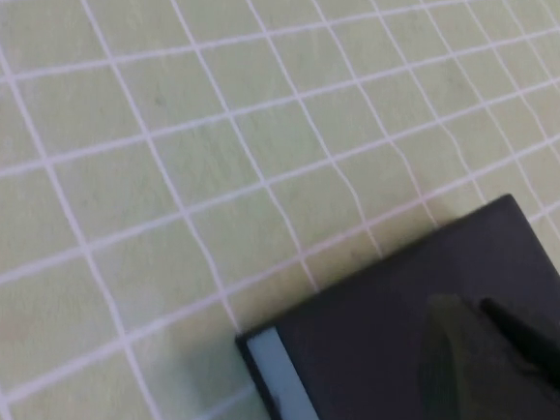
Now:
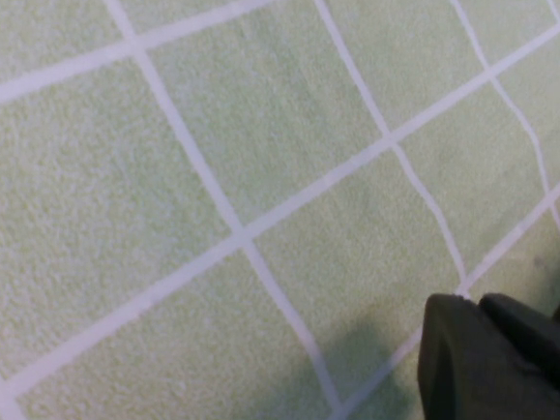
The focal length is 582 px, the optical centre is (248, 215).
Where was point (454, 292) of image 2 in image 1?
[293, 257]
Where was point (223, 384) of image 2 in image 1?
[167, 268]
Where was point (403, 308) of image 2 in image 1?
[261, 258]
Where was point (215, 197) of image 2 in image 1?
[172, 199]
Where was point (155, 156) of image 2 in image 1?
[148, 181]
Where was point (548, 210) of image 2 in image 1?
[365, 230]
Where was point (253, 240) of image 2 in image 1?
[188, 217]
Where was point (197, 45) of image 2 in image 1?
[171, 142]
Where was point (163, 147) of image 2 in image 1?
[152, 178]
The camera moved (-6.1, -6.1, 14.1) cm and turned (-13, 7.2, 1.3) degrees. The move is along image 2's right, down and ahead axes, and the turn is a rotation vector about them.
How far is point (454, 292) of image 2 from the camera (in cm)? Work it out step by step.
In image 1: (293, 257)
Lens distortion: small
With the camera's turn undone = (293, 257) rotated by (13, -7.2, -1.3) degrees = (219, 124)
Shift in x = 219 − 454 = -235 px
Pixels from centre = 219 − 248 = -29 px
Depth = (focal length × move right − pixels from centre × move ahead) ÷ shift = (582 × (-6.1) − (-29) × 14.1) ÷ (-235) = (-3550.2 − (-408.9)) ÷ (-235) = -3141.3 ÷ (-235) = 13.4 cm
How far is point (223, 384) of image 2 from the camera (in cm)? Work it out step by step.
In image 1: (167, 268)
Lens distortion: small
With the camera's turn undone = (167, 268) rotated by (13, -7.2, -1.3) degrees = (90, 138)
Shift in y = 138 − 384 = -246 px
Pixels from centre = 138 − 215 = -77 px
Depth = (focal length × move down − pixels from centre × move ahead) ÷ shift = (582 × (-6.1) − (-77) × 14.1) ÷ (-246) = (-3550.2 − (-1085.7)) ÷ (-246) = -2464.5 ÷ (-246) = 10.0 cm
